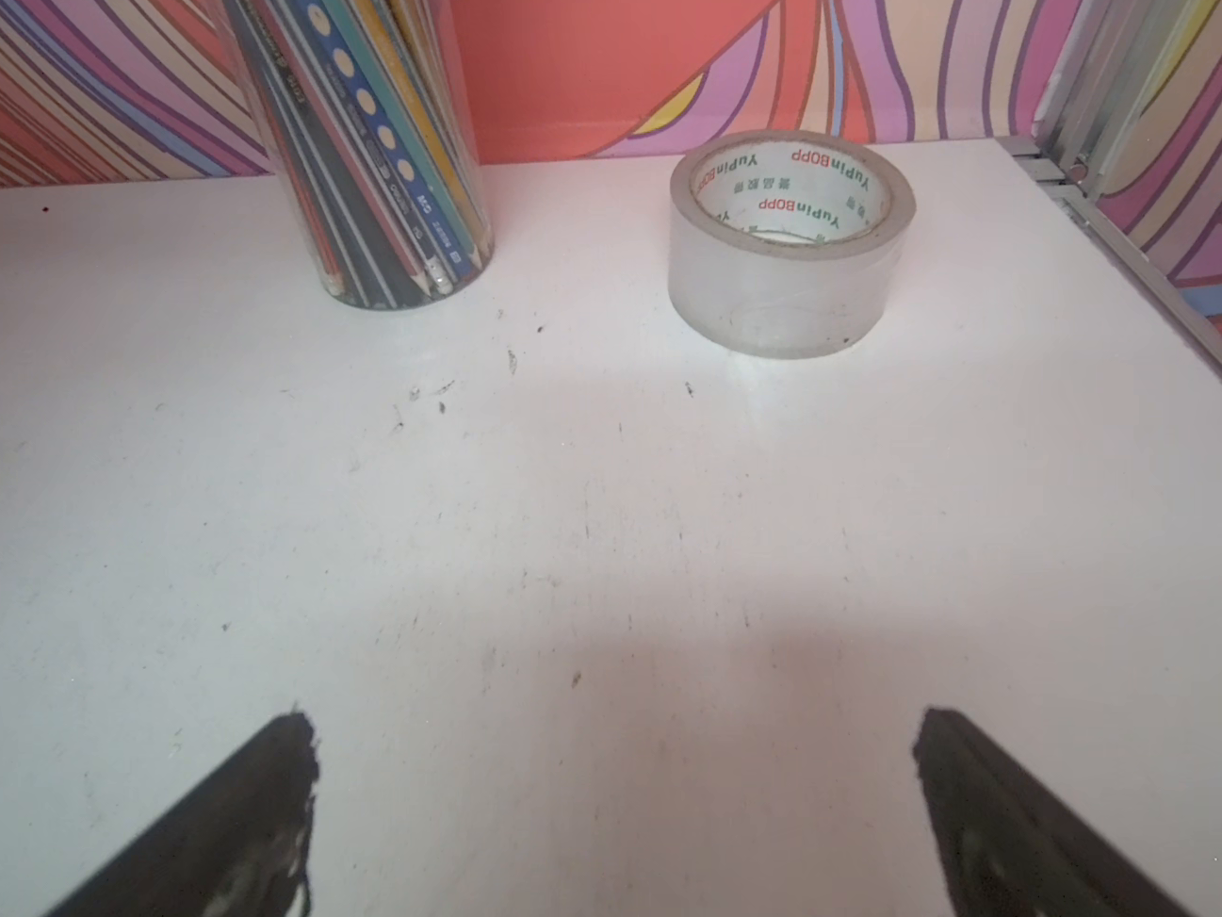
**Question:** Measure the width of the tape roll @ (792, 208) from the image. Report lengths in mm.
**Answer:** 87 millimetres

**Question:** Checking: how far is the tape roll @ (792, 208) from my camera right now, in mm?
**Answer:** 309 millimetres

